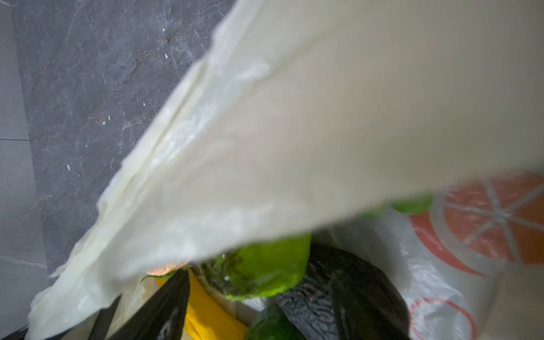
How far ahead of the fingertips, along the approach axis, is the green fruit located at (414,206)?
The green fruit located at (414,206) is 3.6 centimetres ahead.
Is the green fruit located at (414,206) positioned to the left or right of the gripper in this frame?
Should be right.
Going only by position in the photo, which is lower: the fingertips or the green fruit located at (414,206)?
In the photo, the fingertips appear lower than the green fruit located at (414,206).
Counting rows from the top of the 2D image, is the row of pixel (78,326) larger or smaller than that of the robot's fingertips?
The row number is larger for pixel (78,326).
